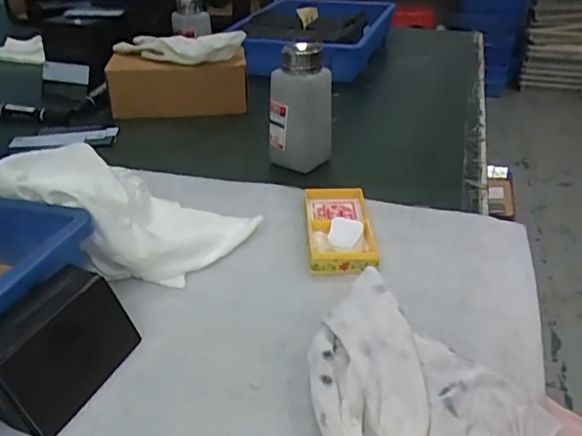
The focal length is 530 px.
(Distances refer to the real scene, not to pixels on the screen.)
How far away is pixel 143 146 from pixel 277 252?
0.939ft

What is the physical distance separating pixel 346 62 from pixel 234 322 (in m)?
0.52

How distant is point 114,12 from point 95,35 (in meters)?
0.07

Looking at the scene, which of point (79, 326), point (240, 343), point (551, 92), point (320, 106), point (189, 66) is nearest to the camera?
point (79, 326)

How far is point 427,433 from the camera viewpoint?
0.956 ft

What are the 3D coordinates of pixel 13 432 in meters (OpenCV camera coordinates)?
(-0.154, 0.119, 0.297)

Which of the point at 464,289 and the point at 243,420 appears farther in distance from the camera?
the point at 464,289

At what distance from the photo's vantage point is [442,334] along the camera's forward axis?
1.181 feet

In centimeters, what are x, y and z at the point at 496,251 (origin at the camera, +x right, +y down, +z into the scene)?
(17.1, 2.8, 44.5)

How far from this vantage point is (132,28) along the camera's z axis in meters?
0.76

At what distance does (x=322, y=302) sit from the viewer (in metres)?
0.39

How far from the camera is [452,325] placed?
372 mm

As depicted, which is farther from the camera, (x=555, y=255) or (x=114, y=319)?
(x=555, y=255)

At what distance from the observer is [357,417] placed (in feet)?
0.96

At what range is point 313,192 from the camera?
496mm

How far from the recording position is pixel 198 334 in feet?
1.19

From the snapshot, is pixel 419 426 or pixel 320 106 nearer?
pixel 419 426

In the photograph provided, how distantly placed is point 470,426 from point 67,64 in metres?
0.68

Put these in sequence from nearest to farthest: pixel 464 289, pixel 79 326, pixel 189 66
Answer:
pixel 79 326 → pixel 464 289 → pixel 189 66

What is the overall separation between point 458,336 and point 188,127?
1.466ft

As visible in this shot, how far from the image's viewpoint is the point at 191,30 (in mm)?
771

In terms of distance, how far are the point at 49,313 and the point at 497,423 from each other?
0.26 m

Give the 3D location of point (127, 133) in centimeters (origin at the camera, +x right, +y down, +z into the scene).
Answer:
(-20.0, -10.3, 65.3)
